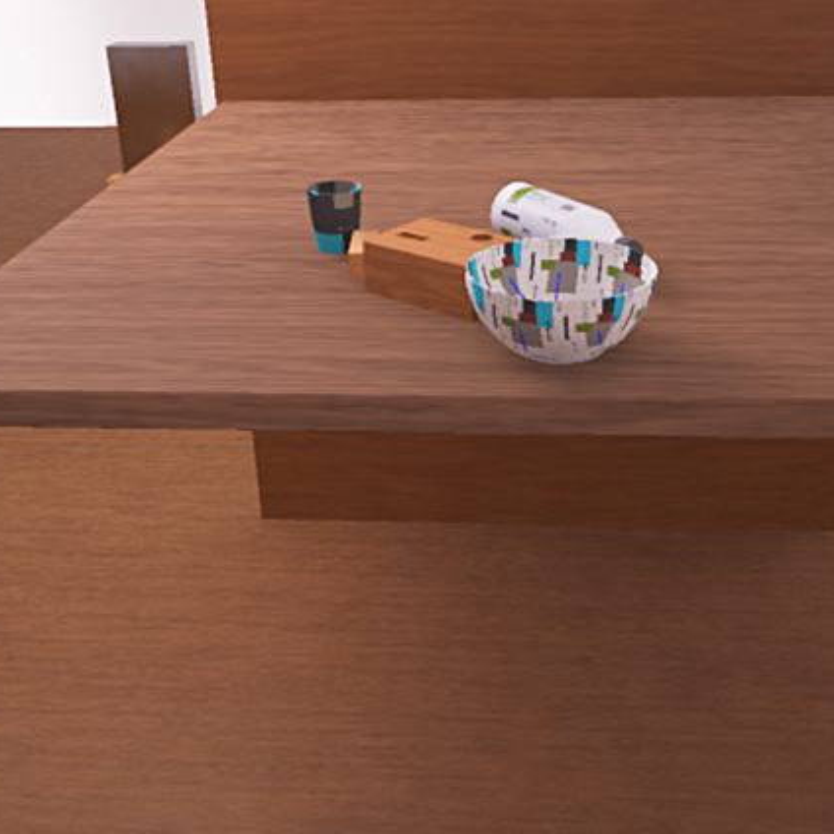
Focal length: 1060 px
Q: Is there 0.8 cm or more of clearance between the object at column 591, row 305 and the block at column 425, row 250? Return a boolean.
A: True
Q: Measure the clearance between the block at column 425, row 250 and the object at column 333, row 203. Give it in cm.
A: 7.9 cm
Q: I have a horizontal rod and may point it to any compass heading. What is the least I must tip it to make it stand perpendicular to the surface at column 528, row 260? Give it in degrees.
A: 14 deg
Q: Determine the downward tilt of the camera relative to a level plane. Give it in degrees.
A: 28 deg
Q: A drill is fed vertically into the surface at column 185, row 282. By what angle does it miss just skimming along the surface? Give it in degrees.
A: 90 deg
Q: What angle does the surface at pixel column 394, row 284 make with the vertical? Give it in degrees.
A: 0 deg
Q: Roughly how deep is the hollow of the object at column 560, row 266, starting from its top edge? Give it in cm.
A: 5.6 cm
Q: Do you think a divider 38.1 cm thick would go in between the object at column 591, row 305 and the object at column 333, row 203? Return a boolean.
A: False
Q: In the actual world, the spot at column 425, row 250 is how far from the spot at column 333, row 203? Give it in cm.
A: 15.5 cm
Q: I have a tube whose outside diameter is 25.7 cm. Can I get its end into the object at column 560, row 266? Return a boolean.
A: False
